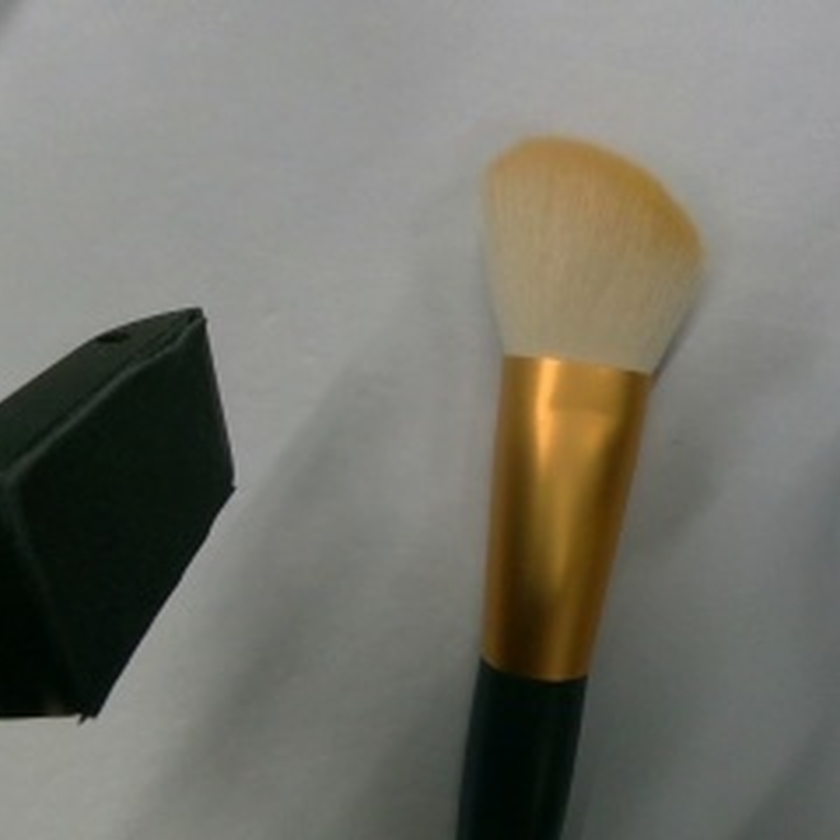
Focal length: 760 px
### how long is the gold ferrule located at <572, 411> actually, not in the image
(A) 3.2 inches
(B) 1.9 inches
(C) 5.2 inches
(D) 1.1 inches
(B)

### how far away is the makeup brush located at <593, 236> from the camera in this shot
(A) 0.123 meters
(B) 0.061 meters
(A)

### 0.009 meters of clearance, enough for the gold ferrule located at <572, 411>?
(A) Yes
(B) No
(B)

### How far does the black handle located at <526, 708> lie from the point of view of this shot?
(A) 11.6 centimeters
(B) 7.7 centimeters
(A)

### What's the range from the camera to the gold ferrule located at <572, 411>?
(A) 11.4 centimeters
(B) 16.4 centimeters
(A)

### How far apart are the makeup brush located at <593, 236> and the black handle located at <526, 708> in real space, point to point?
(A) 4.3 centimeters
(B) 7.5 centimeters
(B)

